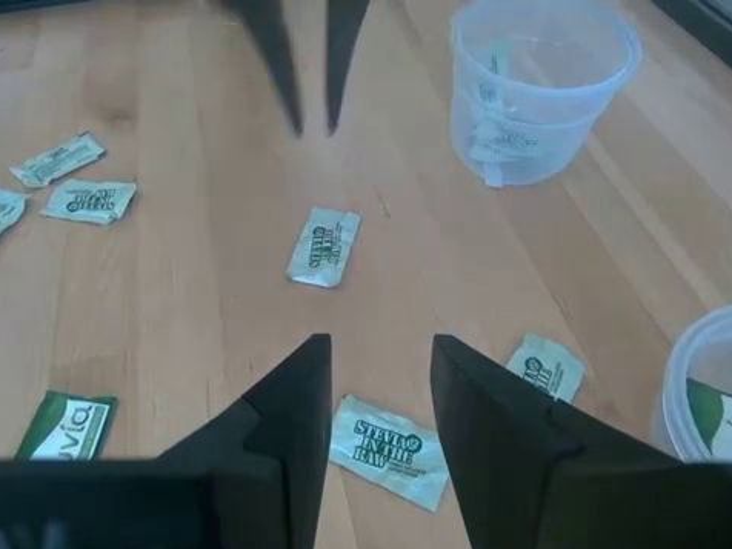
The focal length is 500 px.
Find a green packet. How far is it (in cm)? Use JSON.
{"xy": [73, 417], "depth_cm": 25.0}
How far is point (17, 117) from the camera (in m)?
0.398
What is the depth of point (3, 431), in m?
0.251
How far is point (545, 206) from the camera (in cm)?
32.3
